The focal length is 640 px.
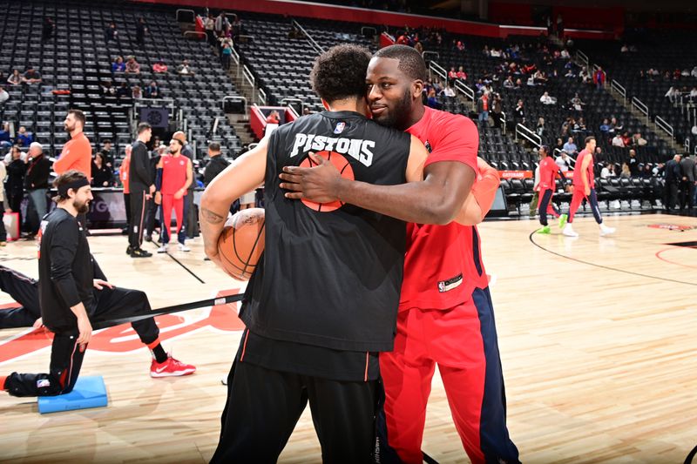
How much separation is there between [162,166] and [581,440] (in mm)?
6975

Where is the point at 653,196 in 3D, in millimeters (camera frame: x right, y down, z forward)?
(8072, -944, 16922)

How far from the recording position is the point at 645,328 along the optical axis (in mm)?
5020

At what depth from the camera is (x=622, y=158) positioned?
19.3 metres

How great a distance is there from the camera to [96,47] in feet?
59.2

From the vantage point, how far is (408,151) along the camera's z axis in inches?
67.3

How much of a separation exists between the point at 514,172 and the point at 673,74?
1442 centimetres

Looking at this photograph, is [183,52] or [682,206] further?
[183,52]

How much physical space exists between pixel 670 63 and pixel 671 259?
70.8ft

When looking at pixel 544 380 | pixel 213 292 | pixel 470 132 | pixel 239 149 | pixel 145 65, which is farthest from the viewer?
pixel 145 65

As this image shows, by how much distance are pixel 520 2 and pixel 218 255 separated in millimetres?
30751

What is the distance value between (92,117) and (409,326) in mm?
13926

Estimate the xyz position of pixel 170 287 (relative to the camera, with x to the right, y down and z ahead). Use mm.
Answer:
(-1799, 563, 6465)

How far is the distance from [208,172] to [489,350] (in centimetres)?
701

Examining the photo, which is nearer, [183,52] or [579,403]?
[579,403]

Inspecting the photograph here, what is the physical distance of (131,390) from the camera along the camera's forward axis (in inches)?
144

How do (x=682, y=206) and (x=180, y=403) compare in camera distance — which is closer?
(x=180, y=403)

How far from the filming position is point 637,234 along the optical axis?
11266 millimetres

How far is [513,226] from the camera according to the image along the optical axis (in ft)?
41.1

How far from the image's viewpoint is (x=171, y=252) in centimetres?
898

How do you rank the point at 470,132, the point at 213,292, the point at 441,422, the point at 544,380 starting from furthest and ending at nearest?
the point at 213,292 > the point at 544,380 > the point at 441,422 > the point at 470,132

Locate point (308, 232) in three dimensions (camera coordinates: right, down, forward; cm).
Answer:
(-10, 0, 167)

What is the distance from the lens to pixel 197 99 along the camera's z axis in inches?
652
